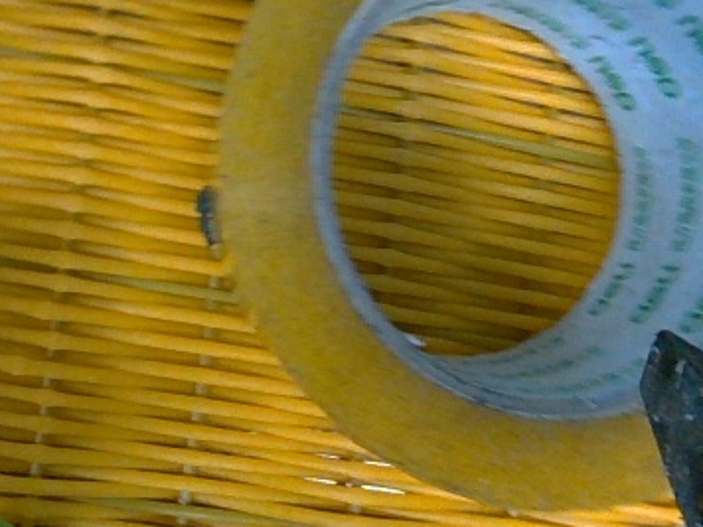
For pixel <28, 285> versus pixel <488, 458>, closer to the camera is pixel <488, 458>.
In camera coordinates, pixel <468, 184> has a depth of 7 in.
The distance from pixel <397, 147> to pixel <251, 376> is 2 in.
